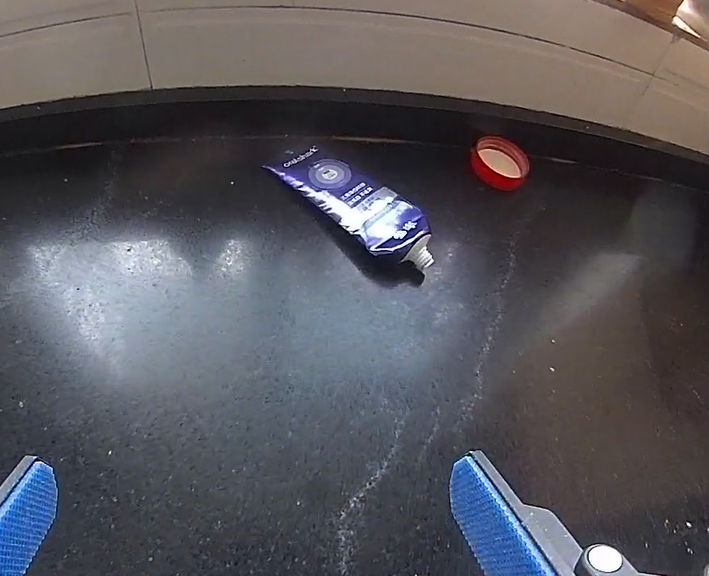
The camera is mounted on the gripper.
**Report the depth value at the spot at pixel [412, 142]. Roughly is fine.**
411 millimeters

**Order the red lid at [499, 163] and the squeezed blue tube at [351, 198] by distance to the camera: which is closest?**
the squeezed blue tube

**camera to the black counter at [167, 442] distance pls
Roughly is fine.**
254 millimeters

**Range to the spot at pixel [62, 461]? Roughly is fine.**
234 millimeters

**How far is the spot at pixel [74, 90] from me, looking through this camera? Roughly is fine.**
328 millimeters

